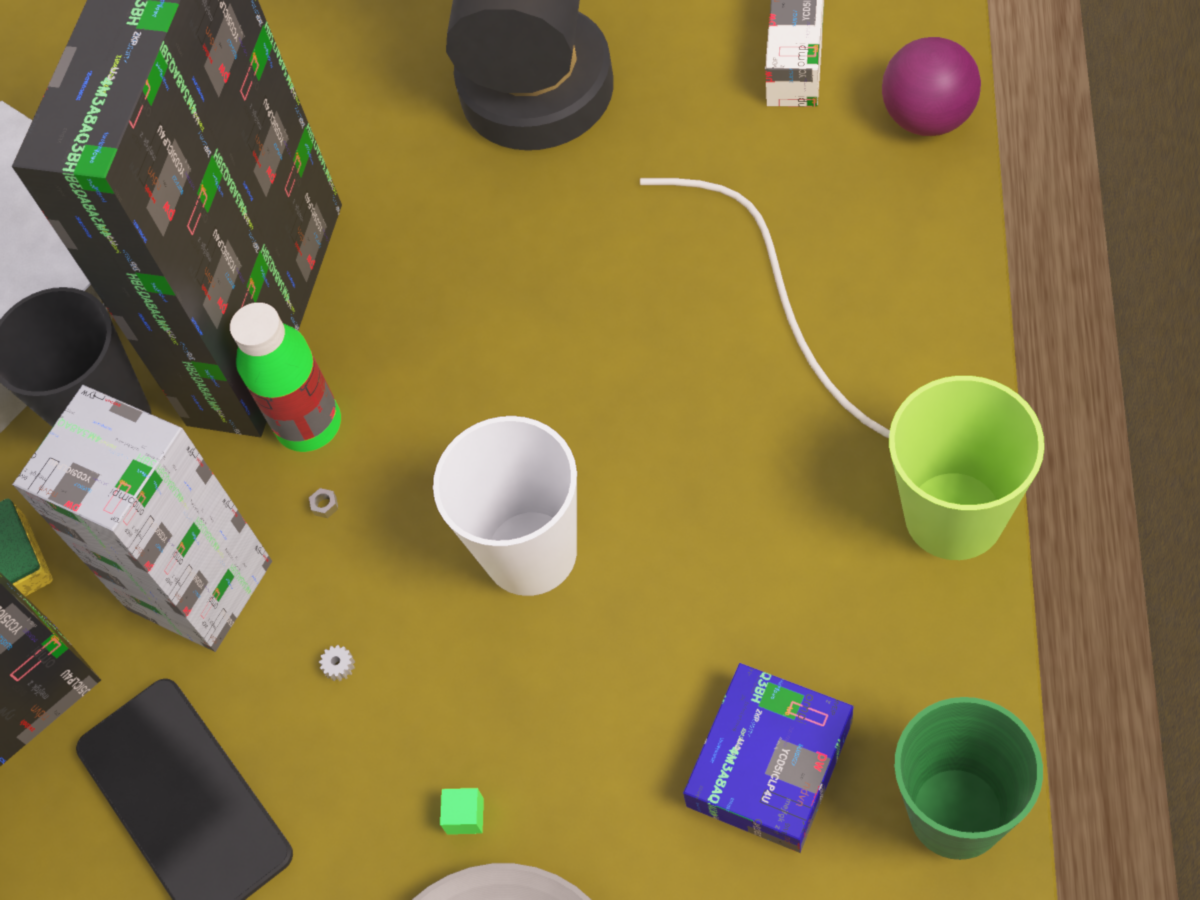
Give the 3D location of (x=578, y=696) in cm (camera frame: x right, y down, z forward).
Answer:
(-1.3, 14.9, 105.2)

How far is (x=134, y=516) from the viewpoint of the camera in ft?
3.107

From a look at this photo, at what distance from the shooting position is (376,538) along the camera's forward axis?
43.97 inches

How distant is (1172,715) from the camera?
5.822 ft

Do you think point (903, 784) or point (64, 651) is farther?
point (64, 651)

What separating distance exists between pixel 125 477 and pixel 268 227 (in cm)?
24.0

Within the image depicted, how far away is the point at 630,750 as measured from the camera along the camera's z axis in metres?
1.033

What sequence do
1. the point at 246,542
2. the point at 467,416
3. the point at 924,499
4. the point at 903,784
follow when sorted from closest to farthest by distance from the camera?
1. the point at 903,784
2. the point at 924,499
3. the point at 246,542
4. the point at 467,416

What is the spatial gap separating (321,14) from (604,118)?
248 millimetres

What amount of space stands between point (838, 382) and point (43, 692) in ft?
1.749

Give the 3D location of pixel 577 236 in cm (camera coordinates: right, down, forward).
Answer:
(-1.6, -14.8, 120.8)

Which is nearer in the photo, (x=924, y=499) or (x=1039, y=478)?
(x=924, y=499)

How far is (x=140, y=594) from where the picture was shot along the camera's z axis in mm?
1047

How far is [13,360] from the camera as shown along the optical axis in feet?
3.638

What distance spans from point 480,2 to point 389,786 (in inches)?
19.83

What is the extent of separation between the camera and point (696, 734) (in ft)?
3.389

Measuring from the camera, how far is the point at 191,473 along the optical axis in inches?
38.78
